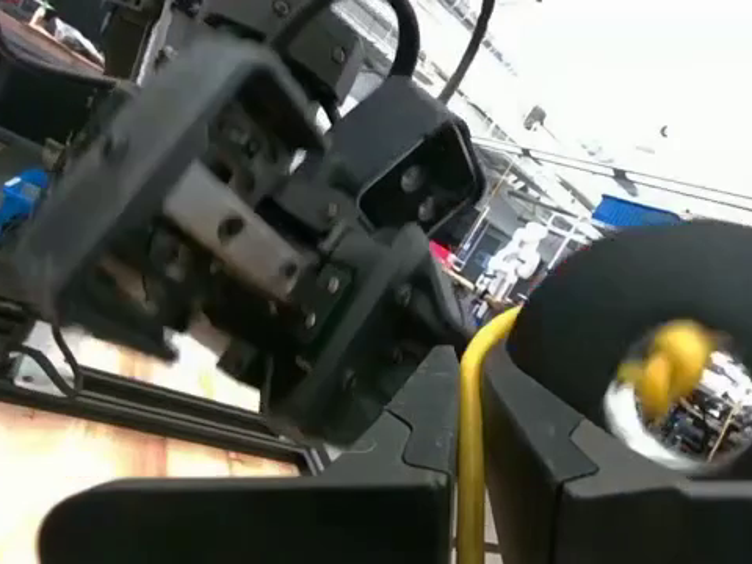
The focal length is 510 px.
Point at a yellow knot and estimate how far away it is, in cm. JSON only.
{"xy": [665, 376], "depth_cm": 9.9}
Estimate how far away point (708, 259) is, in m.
0.098
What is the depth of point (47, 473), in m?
0.414
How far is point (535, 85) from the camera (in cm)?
492.7
